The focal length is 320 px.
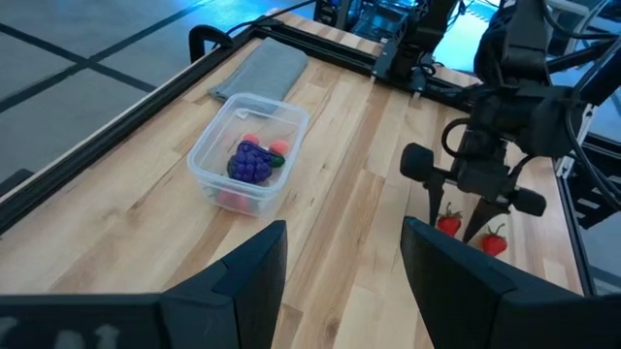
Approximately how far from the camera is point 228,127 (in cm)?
54.7

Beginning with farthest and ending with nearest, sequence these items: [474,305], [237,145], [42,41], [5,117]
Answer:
[42,41], [5,117], [237,145], [474,305]

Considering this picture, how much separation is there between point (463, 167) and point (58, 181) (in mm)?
532

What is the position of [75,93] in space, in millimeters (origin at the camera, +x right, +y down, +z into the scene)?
(-1367, -484, 1784)

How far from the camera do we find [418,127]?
2.116 feet

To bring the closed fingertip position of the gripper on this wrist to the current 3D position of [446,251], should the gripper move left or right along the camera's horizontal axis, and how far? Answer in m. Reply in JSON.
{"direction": "right", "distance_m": 0.023}

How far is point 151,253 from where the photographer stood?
15.01 inches

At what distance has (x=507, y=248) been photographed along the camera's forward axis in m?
0.481

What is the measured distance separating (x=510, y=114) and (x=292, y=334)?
0.361 metres

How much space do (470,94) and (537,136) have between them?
1.249 feet

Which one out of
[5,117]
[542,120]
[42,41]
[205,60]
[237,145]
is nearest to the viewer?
[542,120]

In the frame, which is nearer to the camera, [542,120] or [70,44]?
[542,120]

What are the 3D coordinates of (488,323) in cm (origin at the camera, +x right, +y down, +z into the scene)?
(3.4, 2.8, 6.0)

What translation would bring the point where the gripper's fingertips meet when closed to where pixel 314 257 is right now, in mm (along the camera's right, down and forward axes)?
(-8, 86, 307)

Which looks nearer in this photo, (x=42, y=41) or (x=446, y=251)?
(x=446, y=251)

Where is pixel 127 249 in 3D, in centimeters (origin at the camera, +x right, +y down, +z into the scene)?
(-22.6, 8.7, 37.9)

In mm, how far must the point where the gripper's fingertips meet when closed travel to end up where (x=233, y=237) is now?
331

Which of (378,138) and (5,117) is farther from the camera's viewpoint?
(5,117)

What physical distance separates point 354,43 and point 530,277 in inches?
33.43

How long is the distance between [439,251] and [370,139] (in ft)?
1.738

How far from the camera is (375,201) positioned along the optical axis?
497 mm

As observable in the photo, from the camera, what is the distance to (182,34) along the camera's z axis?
242.2cm

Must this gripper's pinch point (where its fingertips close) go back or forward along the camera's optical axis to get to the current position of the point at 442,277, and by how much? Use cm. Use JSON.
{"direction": "back", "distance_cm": 3.3}

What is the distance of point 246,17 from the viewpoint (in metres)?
2.781

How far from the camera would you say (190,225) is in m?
0.414

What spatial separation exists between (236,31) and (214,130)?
0.413 m

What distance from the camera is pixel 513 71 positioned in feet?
1.257
